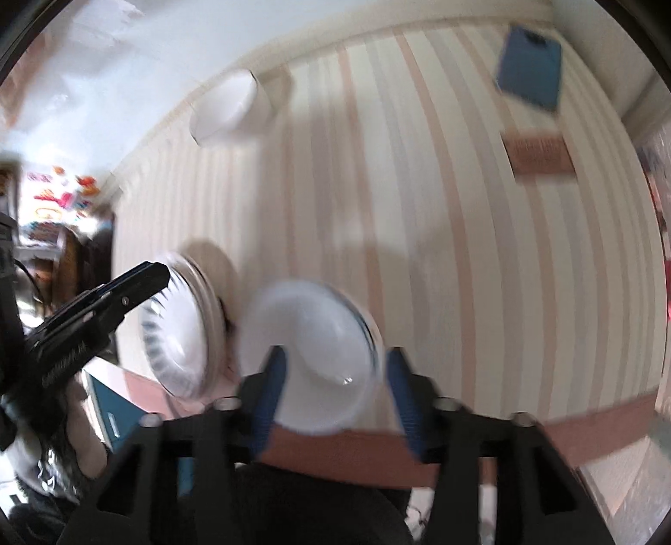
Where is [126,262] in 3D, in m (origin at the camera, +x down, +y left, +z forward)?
(-0.027, 0.448, 0.444)

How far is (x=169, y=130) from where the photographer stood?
1.210 feet

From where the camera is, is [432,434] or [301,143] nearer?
[432,434]

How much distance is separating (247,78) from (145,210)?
1.066ft

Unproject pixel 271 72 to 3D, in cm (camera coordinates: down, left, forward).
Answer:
(-29.1, 9.1, 29.8)

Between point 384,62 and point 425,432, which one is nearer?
point 425,432

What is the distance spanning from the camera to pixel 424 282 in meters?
0.219

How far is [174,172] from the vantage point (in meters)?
0.376

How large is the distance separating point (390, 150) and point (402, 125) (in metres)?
0.032

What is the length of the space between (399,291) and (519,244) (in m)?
0.116

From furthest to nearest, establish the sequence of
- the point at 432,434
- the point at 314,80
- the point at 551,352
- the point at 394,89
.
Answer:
the point at 314,80
the point at 394,89
the point at 551,352
the point at 432,434

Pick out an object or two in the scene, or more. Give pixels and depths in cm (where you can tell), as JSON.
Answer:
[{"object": "blue phone", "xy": [530, 74]}, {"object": "table", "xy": [467, 251], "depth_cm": 20.5}, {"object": "brown label", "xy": [539, 156], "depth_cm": 17.5}, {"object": "plate", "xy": [178, 337], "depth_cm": 32.0}]

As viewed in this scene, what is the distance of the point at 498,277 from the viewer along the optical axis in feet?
0.633

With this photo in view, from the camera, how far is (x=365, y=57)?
0.246 meters

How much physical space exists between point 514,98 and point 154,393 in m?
0.708

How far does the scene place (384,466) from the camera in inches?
8.66

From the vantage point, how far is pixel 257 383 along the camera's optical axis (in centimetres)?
8.5

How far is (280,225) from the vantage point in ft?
0.915
